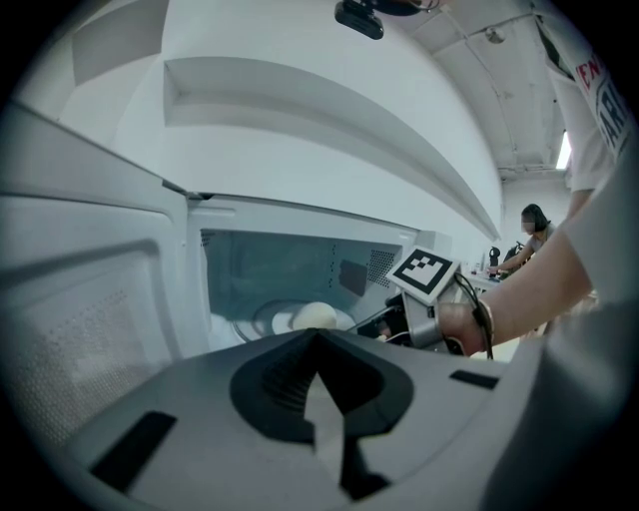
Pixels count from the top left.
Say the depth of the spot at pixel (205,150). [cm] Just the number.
33.7
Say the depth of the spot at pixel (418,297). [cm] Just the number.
13.4
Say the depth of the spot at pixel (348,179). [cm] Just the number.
54.9
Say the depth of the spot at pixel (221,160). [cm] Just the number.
36.5
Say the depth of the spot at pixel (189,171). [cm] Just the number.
33.0
